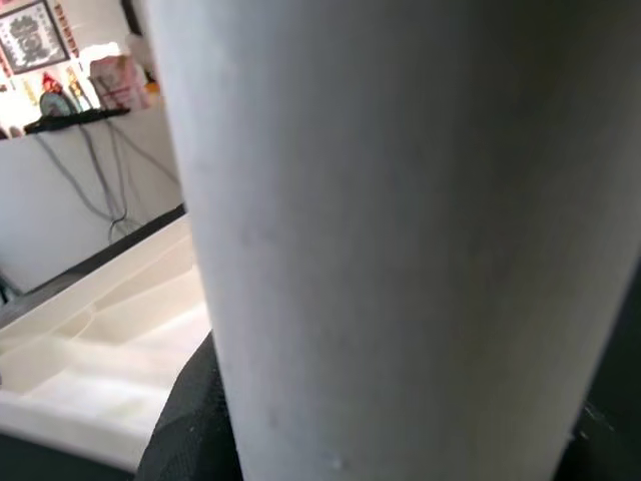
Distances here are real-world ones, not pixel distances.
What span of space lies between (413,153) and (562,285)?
0.026 m

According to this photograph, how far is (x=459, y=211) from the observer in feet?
0.142

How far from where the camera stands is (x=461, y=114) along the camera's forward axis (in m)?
0.039

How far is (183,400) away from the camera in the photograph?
67 millimetres

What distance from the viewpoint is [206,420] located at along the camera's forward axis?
0.209 feet

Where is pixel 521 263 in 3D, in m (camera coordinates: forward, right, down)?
(0.046, 0.023, 0.003)

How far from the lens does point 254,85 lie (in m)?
0.043

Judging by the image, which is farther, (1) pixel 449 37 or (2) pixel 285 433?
(2) pixel 285 433

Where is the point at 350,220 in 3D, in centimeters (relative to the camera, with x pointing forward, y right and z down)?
(4.5, 0.3, -0.2)

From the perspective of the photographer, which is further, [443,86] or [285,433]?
[285,433]

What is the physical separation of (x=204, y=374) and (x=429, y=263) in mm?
46

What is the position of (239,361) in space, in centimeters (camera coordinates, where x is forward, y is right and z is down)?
(6.2, -1.2, 1.9)

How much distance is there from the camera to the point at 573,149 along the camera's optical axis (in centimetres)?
4.2

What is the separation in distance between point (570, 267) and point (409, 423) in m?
0.029

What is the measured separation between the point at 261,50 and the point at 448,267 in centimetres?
3.1

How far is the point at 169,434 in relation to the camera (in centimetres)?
6.2

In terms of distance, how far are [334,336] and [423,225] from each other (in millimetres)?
18

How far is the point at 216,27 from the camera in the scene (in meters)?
0.043

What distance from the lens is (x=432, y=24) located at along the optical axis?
3.6cm
